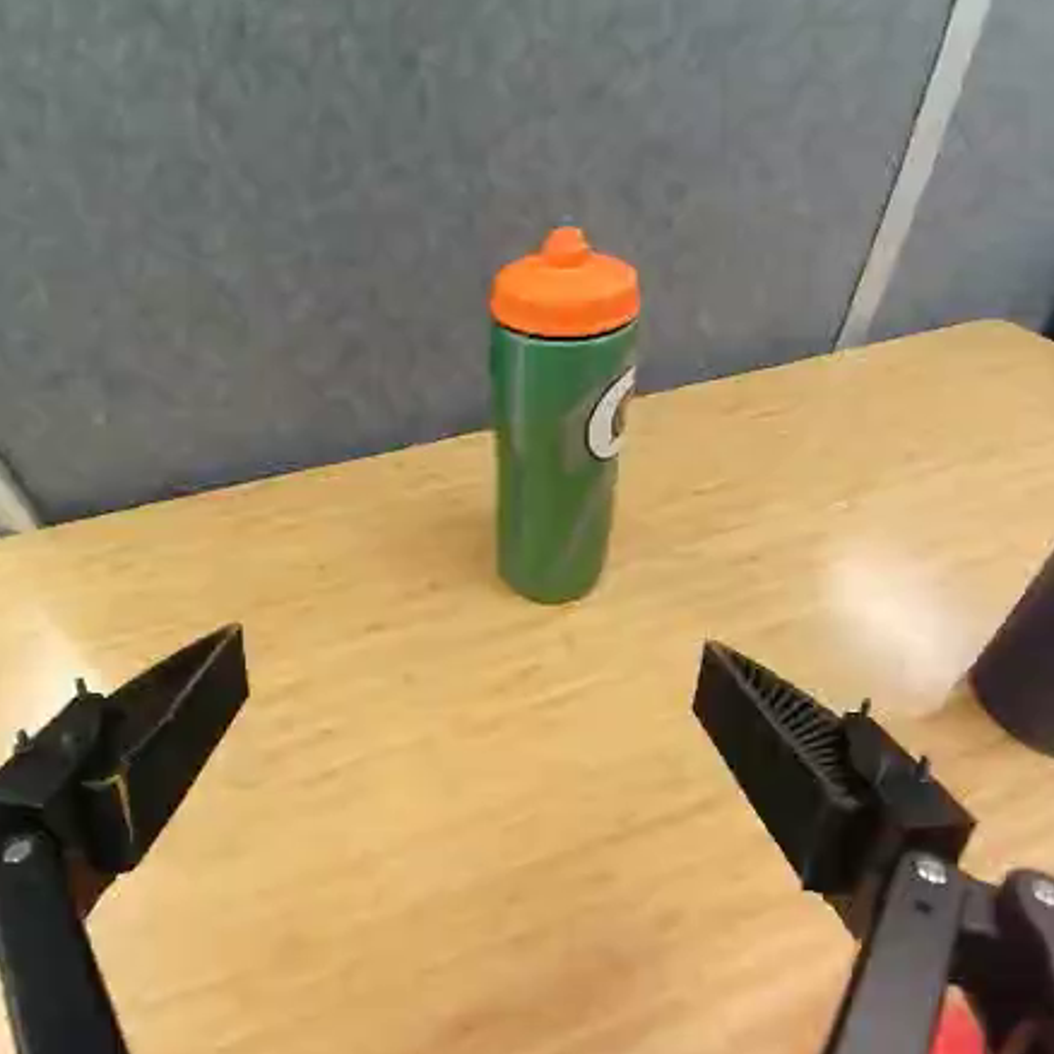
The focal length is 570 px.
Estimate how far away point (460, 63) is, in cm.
38.4
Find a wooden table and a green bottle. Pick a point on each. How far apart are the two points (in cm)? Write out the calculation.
Wooden table: pixel (352, 881), depth ≈ 26.3 cm
Green bottle: pixel (561, 429), depth ≈ 28.6 cm
Difference in the image plane ≈ 23.6 cm
Depth difference = 28.6 - 26.3 = 2.3 cm
Distance = sqrt(difference in the image plane^2 + depth difference^2) = sqrt(23.6^2 + 2.3^2) = 23.7 cm
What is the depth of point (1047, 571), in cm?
26.7
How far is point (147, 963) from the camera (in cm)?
24.2
